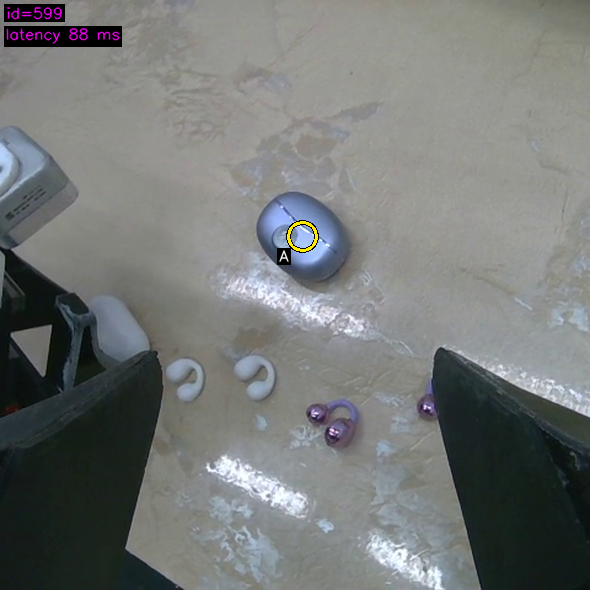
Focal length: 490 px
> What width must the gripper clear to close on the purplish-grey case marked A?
6.2 centimeters
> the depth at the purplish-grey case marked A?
29.3 centimeters
